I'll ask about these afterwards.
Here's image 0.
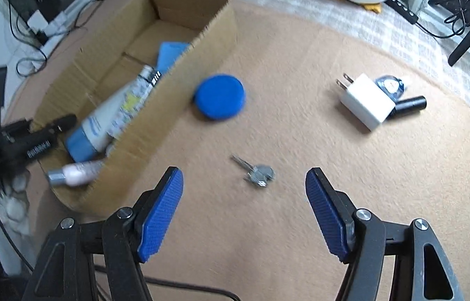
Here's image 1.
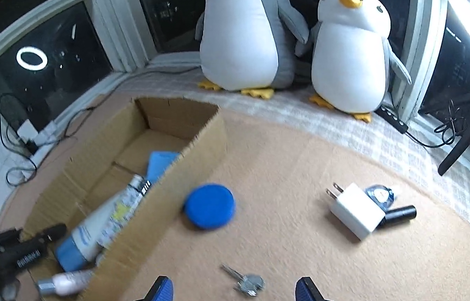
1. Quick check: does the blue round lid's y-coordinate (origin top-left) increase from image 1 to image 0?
No
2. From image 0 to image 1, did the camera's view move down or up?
Up
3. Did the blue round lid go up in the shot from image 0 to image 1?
No
